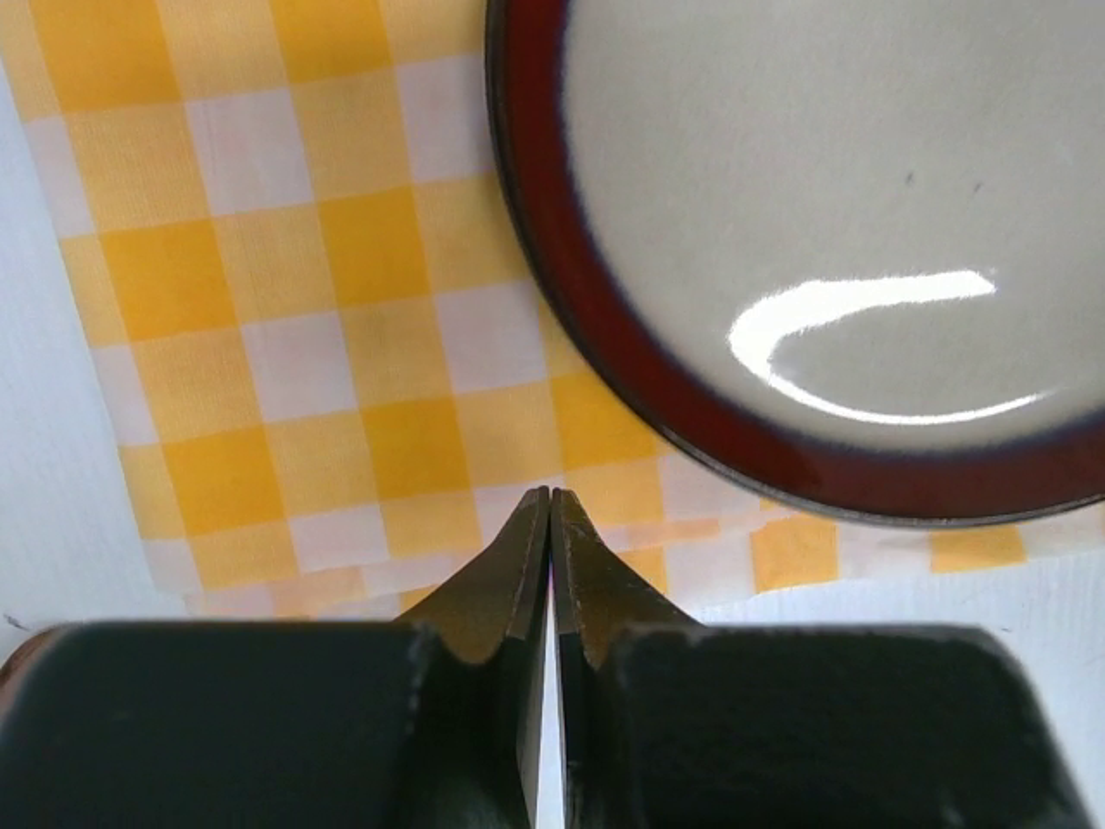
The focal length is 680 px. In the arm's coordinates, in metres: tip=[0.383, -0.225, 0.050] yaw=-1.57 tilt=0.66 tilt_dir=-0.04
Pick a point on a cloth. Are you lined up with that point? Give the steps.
Cloth: at (342, 379)
Spot straight below the gripper: (526, 479)
Gap right in the image ≈ -0.045 m
Gap up in the image ≈ 0.026 m
Image right, in the arm's axes = (cos(yaw), sin(yaw)) = (cos(-1.57), sin(-1.57)) = (0.001, -1.000)
Image up, in the arm's axes = (-sin(yaw), cos(yaw)) = (1.000, 0.001)
Move = gap right * image right + gap up * image up = -0.045 * (0.001, -1.000) + 0.026 * (1.000, 0.001) = (0.026, 0.045) m
Target = tip + move = (0.383, -0.225) + (0.026, 0.045) = (0.409, -0.180) m
Distance to move = sqrt(0.026^2 + 0.045^2) = 0.052 m
Lined up (within 0.02 m)? 0.052 >= 0.02, so no
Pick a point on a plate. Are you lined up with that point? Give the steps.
Plate: at (812, 220)
Spot straight below the gripper: (526, 479)
Gap right in the image ≈ 0.065 m
Gap up in the image ≈ 0.064 m
Image right, in the arm's axes = (cos(yaw), sin(yaw)) = (cos(-1.57), sin(-1.57)) = (0.001, -1.000)
Image up, in the arm's axes = (-sin(yaw), cos(yaw)) = (1.000, 0.001)
Move = gap right * image right + gap up * image up = 0.065 * (0.001, -1.000) + 0.064 * (1.000, 0.001) = (0.064, -0.065) m
Target = tip + move = (0.383, -0.225) + (0.064, -0.065) = (0.447, -0.290) m
Distance to move = sqrt(0.064^2 + (-0.065)^2) = 0.091 m
Lined up (within 0.02 m)? 0.091 >= 0.02, so no
